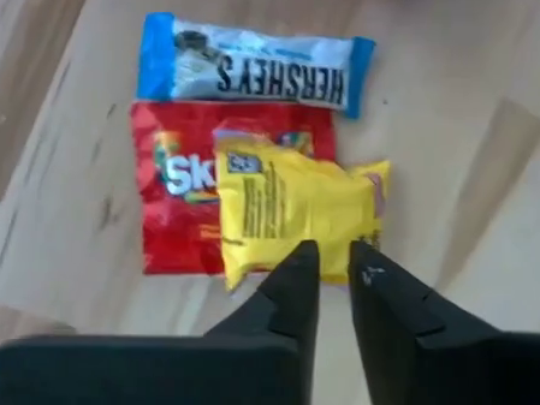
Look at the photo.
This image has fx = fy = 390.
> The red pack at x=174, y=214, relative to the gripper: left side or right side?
Left
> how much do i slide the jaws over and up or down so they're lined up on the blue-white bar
0.03 m to the left / 0.05 m up
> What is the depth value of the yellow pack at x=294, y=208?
0.14 m
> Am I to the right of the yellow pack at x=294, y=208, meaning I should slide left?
Yes
